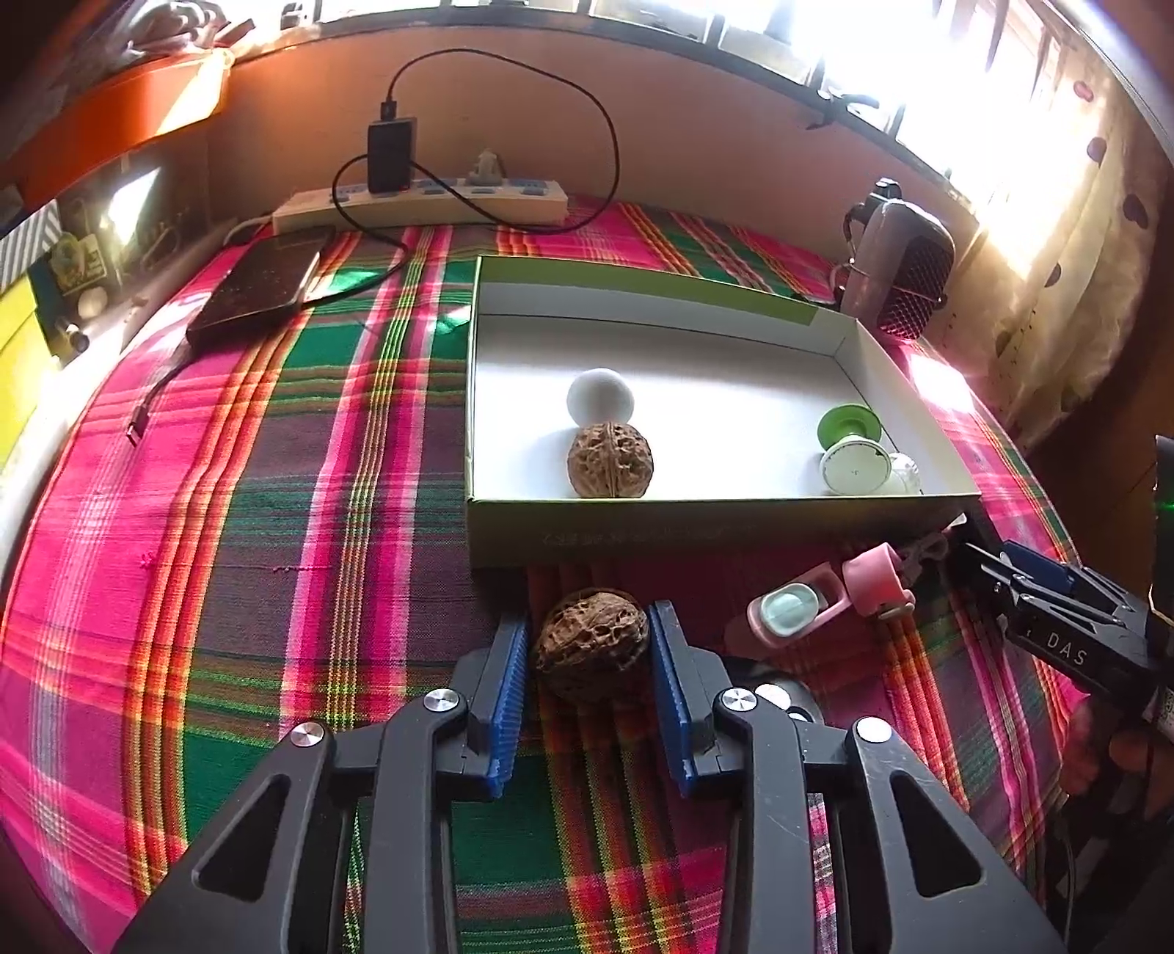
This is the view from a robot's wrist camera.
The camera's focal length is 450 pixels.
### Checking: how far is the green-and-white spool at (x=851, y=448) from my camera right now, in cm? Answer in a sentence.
The green-and-white spool at (x=851, y=448) has a depth from the camera of 16.6 cm.

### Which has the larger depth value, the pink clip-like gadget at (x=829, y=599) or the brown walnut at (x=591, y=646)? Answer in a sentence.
Depth comparison of the pink clip-like gadget at (x=829, y=599) and the brown walnut at (x=591, y=646): the farther is the pink clip-like gadget.

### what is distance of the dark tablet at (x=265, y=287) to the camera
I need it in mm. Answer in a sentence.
Relative to the camera, the dark tablet at (x=265, y=287) sits at a depth of 196 mm.

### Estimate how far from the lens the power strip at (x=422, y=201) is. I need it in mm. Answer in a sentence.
Seen from the camera, the power strip at (x=422, y=201) lies at a depth of 286 mm.

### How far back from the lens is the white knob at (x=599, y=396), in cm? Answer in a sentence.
Along the camera's viewing axis, the white knob at (x=599, y=396) is 16.3 cm out.

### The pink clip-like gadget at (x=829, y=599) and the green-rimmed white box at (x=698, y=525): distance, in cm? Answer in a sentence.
The pink clip-like gadget at (x=829, y=599) and the green-rimmed white box at (x=698, y=525) are 5.4 cm apart.

